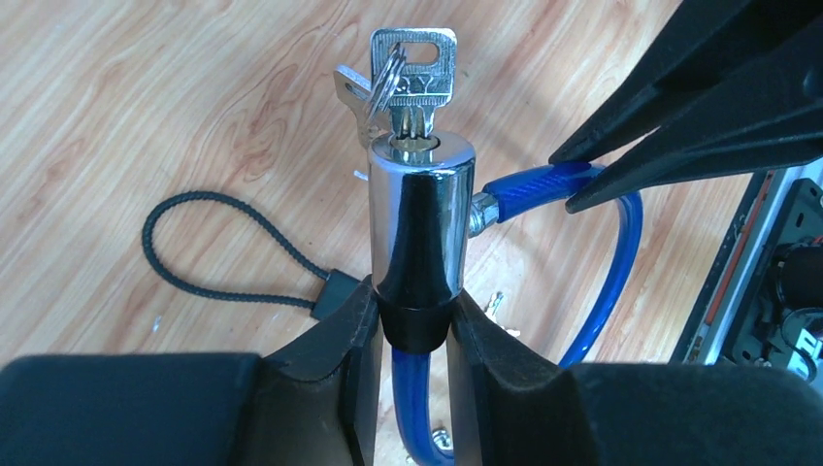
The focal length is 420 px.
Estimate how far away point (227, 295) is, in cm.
25.0
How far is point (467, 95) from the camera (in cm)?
30.9
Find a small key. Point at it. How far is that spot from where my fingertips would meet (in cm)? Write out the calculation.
Where the fingertips would meet: pixel (416, 289), depth ≈ 14.9 cm
Small key: pixel (424, 89), depth ≈ 9.2 cm
Ahead = object depth - fingertip depth = 9.2 - 14.9 = -5.7 cm
Right of the fingertips ≈ 0.2 cm
Down from the fingertips ≈ -5.1 cm
Straight-line distance = sqrt(ahead^2 + right^2 + down^2) = sqrt((-5.7)^2 + 0.2^2 + (-5.1)^2) = 7.7 cm
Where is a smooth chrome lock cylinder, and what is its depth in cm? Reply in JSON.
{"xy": [421, 180], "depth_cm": 8.9}
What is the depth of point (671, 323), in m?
0.36
